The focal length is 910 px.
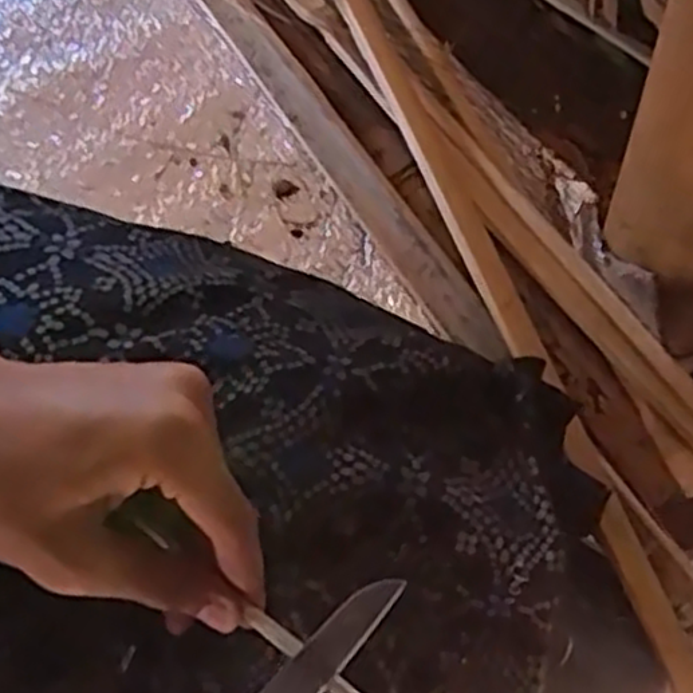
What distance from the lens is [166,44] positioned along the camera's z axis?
580 mm

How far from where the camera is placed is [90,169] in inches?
21.52

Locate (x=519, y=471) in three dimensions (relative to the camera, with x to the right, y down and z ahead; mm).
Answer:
(70, 49, 357)

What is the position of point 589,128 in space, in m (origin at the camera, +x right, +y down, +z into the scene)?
(0.157, -0.140, 0.568)

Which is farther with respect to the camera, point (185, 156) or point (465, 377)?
point (185, 156)

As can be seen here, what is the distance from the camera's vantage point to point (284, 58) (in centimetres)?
54.5

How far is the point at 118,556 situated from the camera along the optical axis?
0.301 metres

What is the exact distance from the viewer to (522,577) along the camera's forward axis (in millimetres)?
331

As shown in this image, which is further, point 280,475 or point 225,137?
point 225,137

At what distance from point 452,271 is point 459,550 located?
0.183m

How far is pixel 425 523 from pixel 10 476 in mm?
143

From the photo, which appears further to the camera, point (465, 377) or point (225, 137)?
point (225, 137)

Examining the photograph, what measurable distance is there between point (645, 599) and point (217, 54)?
40.4 centimetres

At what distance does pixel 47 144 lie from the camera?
0.554 meters

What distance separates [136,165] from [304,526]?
0.967ft

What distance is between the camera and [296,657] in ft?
1.030

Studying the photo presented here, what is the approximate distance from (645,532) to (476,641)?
0.118 meters

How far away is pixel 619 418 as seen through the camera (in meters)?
0.451

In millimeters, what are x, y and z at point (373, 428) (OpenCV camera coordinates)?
(12, 31, 350)

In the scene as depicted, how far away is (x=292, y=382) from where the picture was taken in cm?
35.0
